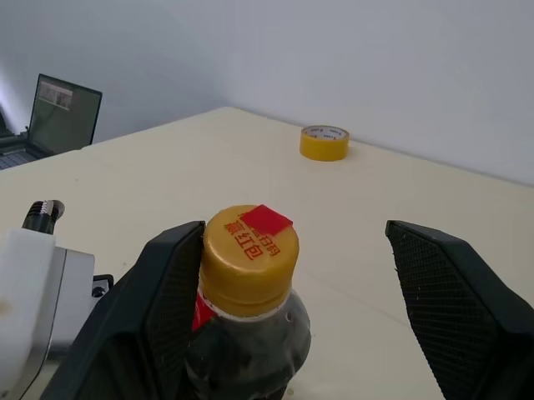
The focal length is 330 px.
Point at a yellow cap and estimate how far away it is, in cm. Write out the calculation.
Pixel: (247, 267)
Edges: (202, 256), (294, 266)
Apparent span = sqrt((294 - 202)^2 + (266 - 256)^2) = 93 px
Actual span: about 2.6 cm
Distance from the camera = focal length * actual span / apparent span = 330 * 2.6 / 93 = 9.2 cm
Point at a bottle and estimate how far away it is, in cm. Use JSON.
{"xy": [244, 356], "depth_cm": 10.5}
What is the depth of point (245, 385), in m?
0.106
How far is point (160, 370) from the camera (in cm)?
6.5
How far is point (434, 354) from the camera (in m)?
0.077
